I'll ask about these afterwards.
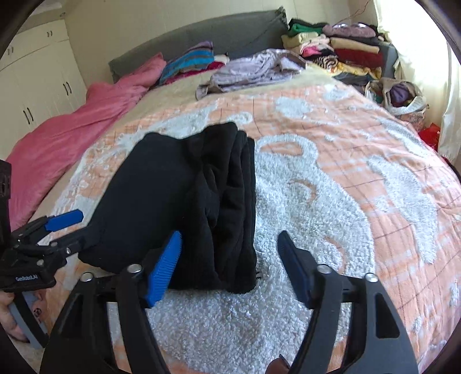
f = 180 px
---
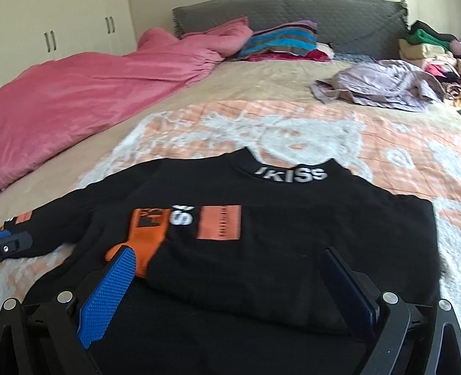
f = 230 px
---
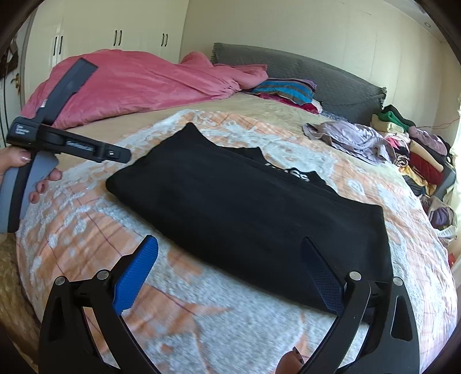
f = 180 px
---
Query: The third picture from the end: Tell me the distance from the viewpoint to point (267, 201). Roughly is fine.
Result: approximately 0.20 m
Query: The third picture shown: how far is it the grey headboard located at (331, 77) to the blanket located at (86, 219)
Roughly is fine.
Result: approximately 2.16 m
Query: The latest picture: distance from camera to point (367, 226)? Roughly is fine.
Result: approximately 0.21 m
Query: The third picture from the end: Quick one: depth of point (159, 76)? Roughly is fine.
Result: approximately 1.36 m
